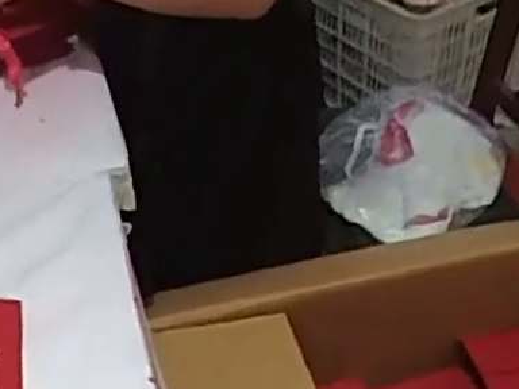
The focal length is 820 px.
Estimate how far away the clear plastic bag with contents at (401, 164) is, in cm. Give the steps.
Edge pixels: (319, 164), (505, 164)
Actual size ≈ 30.0 cm
Apparent size = 505 − 319 = 186 px
Depth = focal length × actual size / apparent size = 820 × 30.0 / 186 = 132.3 cm
